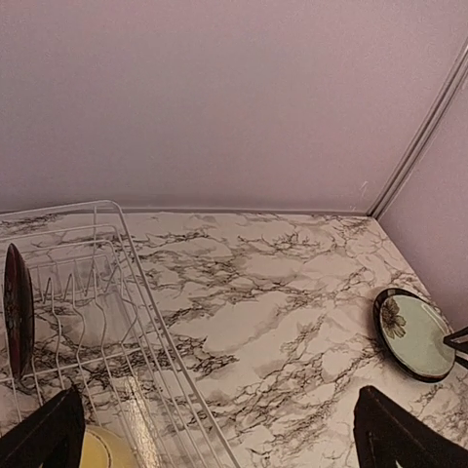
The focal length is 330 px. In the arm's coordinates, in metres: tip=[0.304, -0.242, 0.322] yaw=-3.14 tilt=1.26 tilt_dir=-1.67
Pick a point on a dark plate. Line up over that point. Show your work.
Dark plate: pixel (17, 290)
Spot straight below the gripper: below the image
Gap right in the image ≈ -0.154 m
Gap up in the image ≈ 0.139 m
Image right, in the arm's axes = (cos(yaw), sin(yaw)) = (cos(-3.14), sin(-3.14)) = (-1.000, -0.002)
Image up, in the arm's axes = (-sin(yaw), cos(yaw)) = (0.002, -1.000)
Move = gap right × image right + gap up × image up = -0.154 × (-1.000, -0.002) + 0.139 × (0.002, -1.000) = (0.154, -0.139) m
New position = tip + move = (0.304, -0.242) + (0.154, -0.139) = (0.458, -0.381) m
Distance to move = √(0.154² + (-0.139)²) = 0.207 m
Lined up to begin with (within 0.02 m)? 0.207 ≥ 0.02, so no
